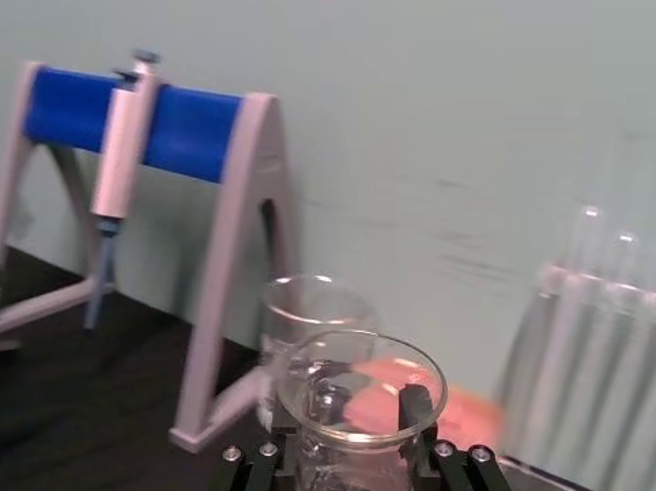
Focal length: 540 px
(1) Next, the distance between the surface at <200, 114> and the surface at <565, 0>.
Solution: 27.5 centimetres
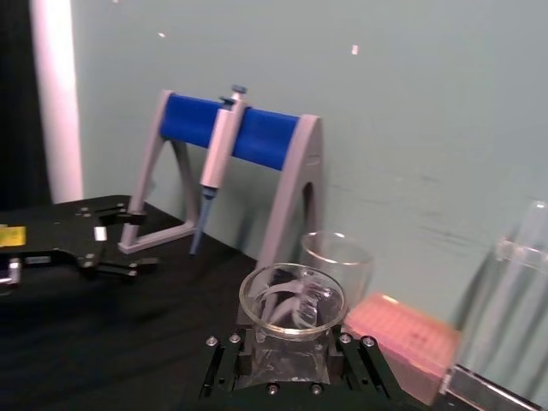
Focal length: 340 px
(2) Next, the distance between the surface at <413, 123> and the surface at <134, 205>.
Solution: 44.4 centimetres
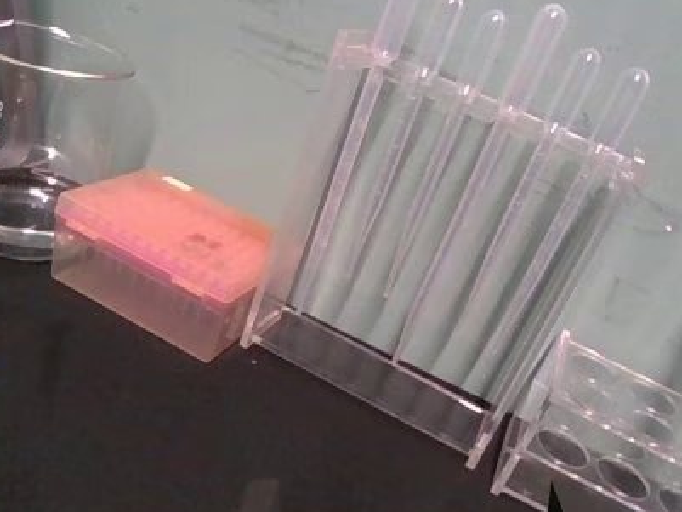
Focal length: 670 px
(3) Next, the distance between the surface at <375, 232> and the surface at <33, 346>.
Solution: 20.0 centimetres
